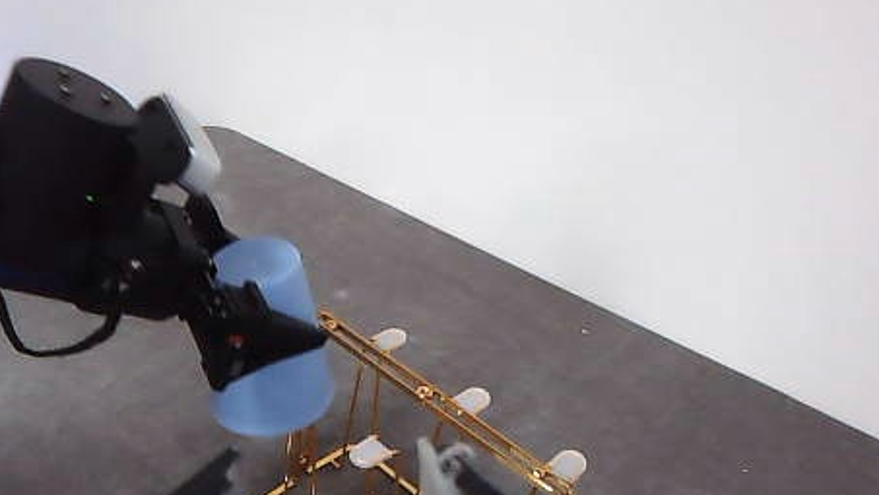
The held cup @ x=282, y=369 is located fifteen inches from the end effector's fingertips.
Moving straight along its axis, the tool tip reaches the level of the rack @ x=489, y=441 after fourteen inches.
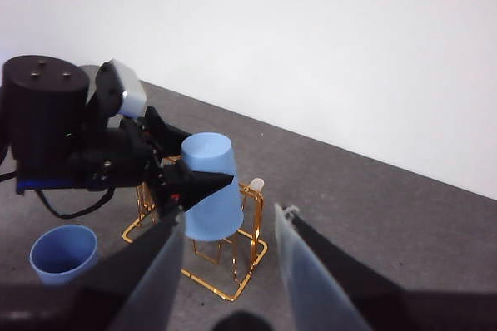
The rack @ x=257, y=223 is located seventeen inches from the end effector's fingertips.
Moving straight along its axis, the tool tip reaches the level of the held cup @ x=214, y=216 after ten inches.
